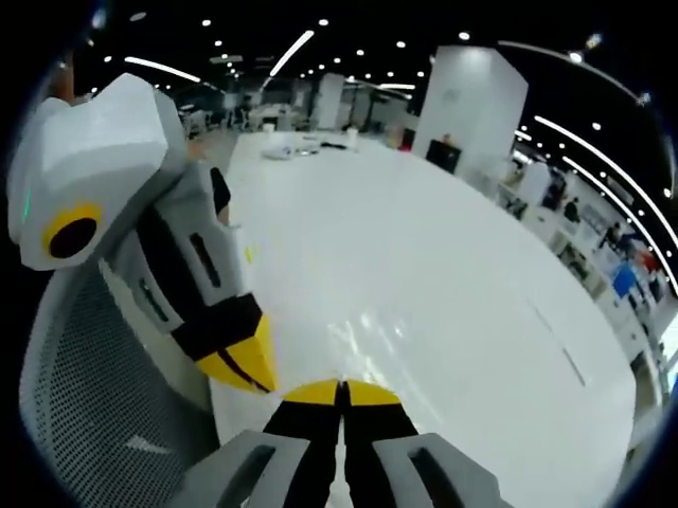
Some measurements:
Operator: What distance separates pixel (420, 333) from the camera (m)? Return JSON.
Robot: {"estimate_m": 0.239}
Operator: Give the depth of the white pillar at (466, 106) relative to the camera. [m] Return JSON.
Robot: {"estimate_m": 1.789}
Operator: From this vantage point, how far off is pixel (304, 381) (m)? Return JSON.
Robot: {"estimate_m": 0.184}
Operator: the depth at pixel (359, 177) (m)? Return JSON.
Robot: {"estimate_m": 0.557}
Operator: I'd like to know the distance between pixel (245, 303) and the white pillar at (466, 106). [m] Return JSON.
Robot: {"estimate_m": 2.949}
